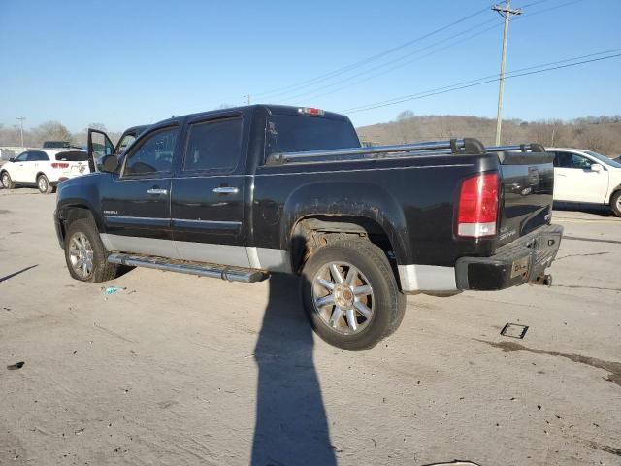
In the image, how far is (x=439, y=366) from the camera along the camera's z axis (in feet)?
11.9

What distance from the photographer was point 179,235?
16.7 ft

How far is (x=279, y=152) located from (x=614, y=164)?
10580mm

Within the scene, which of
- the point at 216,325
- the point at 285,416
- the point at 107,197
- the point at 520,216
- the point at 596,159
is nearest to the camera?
the point at 285,416

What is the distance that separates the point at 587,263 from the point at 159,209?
18.6 feet

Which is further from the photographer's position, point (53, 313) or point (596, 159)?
point (596, 159)

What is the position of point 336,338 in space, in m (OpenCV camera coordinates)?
(0.21, 0.86, 3.94)

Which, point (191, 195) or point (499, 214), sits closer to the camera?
point (499, 214)

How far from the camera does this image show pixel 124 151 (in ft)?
18.7

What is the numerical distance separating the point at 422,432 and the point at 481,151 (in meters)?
1.86

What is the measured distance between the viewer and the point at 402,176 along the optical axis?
3.46 meters

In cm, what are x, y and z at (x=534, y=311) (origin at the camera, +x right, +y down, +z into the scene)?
(221, 77, 479)

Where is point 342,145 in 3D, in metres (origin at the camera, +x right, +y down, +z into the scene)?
(0.36, -0.99, 5.48)

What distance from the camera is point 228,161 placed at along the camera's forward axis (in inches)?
185

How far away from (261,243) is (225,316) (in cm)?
96

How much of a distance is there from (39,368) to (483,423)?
10.6ft

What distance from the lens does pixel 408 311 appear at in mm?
4855

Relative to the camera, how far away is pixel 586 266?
255 inches

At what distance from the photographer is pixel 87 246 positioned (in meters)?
6.23

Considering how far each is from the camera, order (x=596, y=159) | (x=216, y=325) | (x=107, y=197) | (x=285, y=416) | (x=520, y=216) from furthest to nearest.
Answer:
1. (x=596, y=159)
2. (x=107, y=197)
3. (x=216, y=325)
4. (x=520, y=216)
5. (x=285, y=416)

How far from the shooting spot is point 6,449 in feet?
8.85

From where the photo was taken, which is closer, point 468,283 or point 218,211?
point 468,283

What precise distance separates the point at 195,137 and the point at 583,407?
4.12 metres
